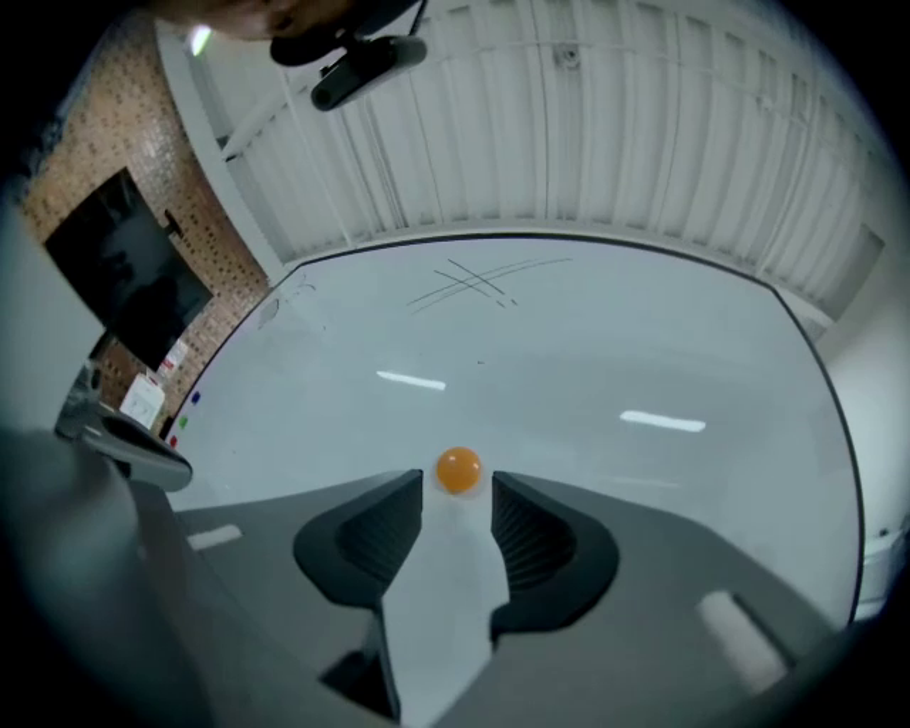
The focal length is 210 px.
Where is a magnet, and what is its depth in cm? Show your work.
Position in the image: (458, 471)
Endpoints: (458, 447), (458, 494)
Size in the image = 494 - 447 = 47 px
Physical size: about 3.1 cm
Depth = focal length * physical size / size in the image = 210 * 3.1 / 47 = 13.9 cm
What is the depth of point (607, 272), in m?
0.241
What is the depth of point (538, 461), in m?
0.130
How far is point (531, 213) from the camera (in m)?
1.385
